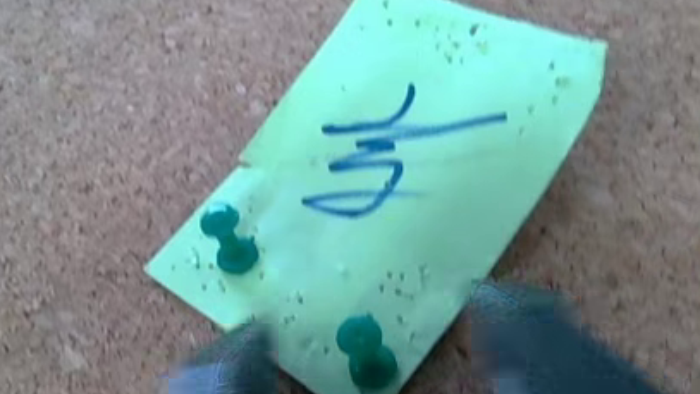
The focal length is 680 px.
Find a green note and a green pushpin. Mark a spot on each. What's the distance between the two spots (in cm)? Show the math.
Green note: pixel (384, 184), depth ≈ 12.8 cm
Green pushpin: pixel (239, 253), depth ≈ 12.3 cm
Difference across the image ≈ 3.0 cm
Depth difference = 12.8 − 12.3 = 0.5 cm
Total distance = √(difference across the image² + depth difference²) = √(3.0² + 0.5²) = 3.0 cm
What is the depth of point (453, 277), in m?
0.118
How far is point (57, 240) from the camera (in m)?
0.134
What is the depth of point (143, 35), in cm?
15.7
